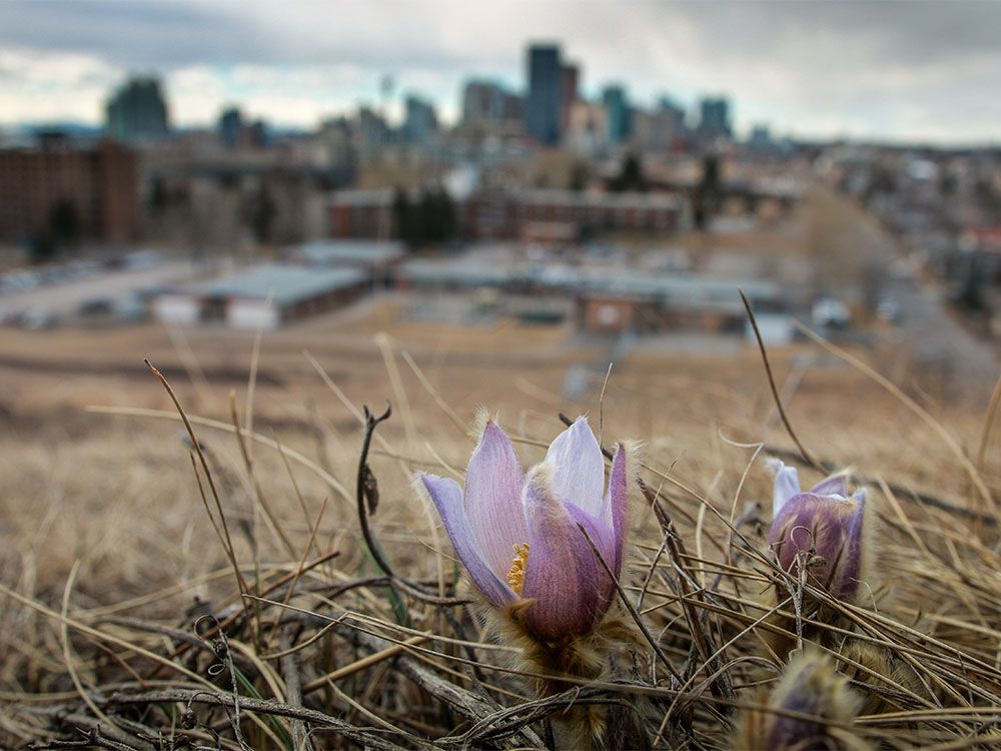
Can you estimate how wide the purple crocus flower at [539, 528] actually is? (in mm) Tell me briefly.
I'd say 42 mm.
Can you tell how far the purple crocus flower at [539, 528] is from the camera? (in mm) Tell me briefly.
The camera is 235 mm from the purple crocus flower at [539, 528].
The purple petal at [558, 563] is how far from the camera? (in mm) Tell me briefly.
I'd say 235 mm.
